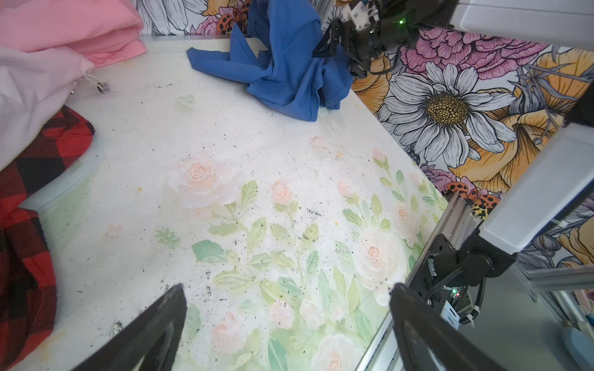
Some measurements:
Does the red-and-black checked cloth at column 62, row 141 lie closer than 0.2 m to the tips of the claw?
no
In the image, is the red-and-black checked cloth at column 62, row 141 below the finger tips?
no
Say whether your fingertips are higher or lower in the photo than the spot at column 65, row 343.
higher
